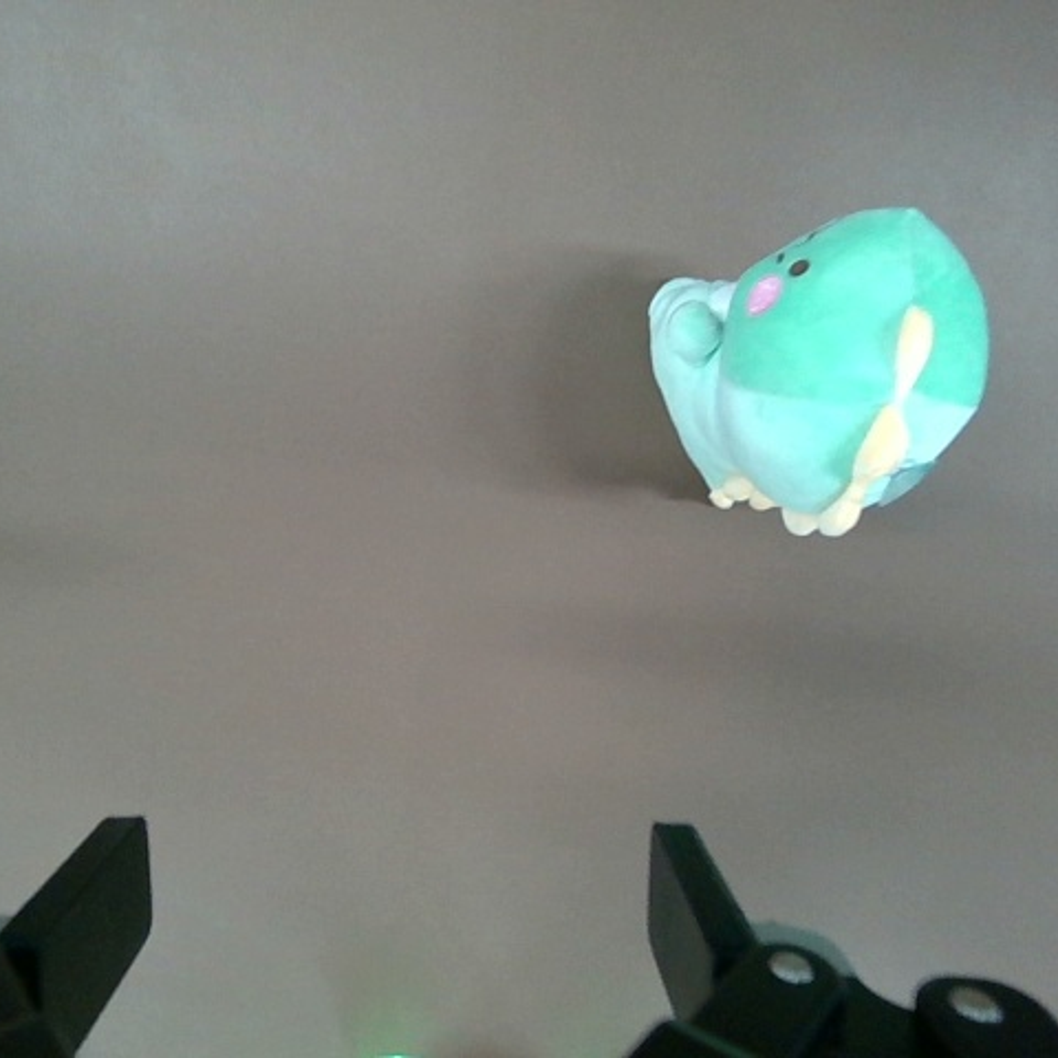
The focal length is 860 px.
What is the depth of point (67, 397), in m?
0.51
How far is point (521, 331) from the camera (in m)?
0.49
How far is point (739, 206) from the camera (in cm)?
47.2
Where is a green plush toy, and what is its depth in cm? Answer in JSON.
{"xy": [818, 380], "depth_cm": 32.8}
